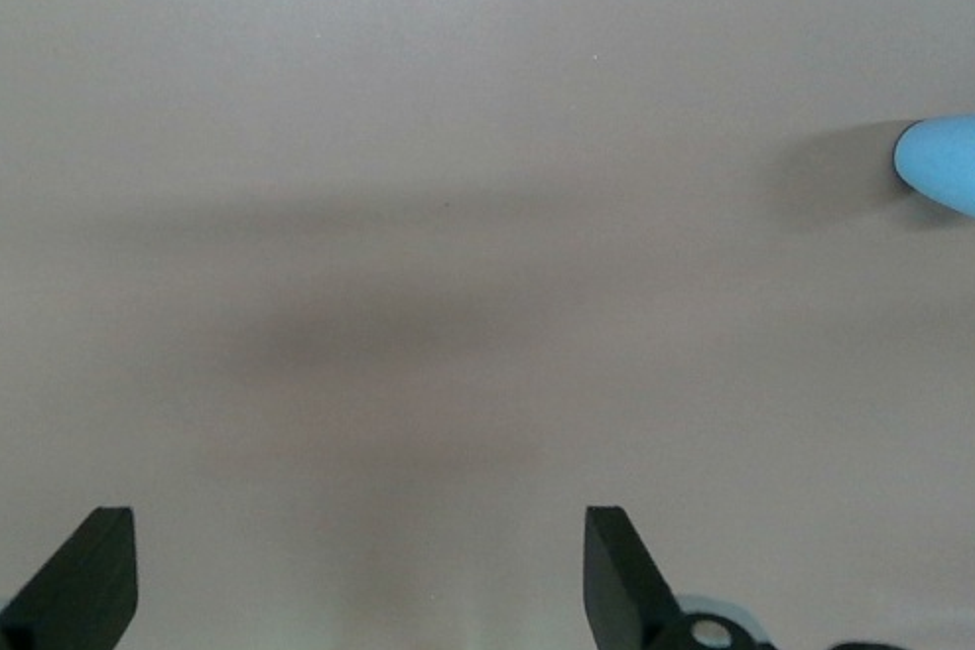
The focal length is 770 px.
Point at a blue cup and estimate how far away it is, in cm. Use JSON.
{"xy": [972, 168], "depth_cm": 51.7}
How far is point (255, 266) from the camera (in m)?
0.587
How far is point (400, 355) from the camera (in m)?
0.613
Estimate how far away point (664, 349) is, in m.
0.626
